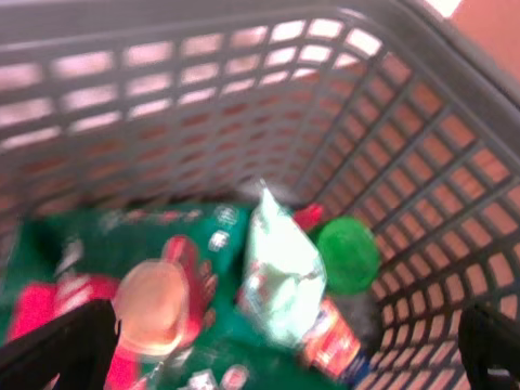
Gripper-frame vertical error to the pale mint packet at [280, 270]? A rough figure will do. 9cm down.
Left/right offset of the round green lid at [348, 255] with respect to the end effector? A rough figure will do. 5cm right.
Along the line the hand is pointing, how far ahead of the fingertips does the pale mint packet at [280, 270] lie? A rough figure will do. 14cm.
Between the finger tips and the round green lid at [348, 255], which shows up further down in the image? The finger tips.
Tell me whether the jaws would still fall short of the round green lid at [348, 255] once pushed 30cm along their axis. No.
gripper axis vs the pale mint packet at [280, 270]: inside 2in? No.
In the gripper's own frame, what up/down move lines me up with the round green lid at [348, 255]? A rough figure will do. 11cm down.
